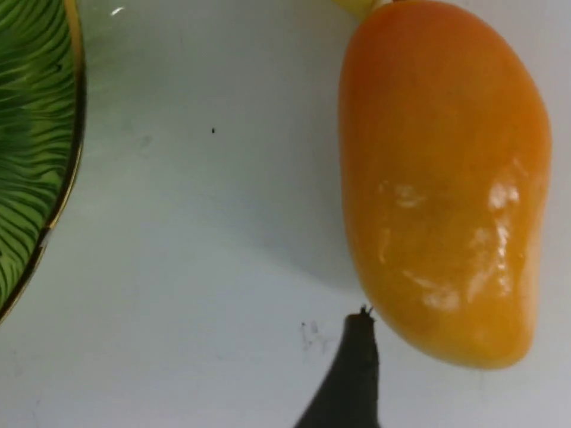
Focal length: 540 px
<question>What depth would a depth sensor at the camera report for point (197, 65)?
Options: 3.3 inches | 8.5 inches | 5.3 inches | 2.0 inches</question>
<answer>8.5 inches</answer>
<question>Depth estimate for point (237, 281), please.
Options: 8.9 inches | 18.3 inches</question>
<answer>8.9 inches</answer>
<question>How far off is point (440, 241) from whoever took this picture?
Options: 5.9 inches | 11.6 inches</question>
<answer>5.9 inches</answer>
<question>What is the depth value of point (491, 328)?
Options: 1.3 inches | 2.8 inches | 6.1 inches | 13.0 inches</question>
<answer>6.1 inches</answer>
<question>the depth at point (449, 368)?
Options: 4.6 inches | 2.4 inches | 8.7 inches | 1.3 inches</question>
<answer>8.7 inches</answer>
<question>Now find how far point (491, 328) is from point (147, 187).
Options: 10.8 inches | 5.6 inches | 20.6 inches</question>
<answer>5.6 inches</answer>
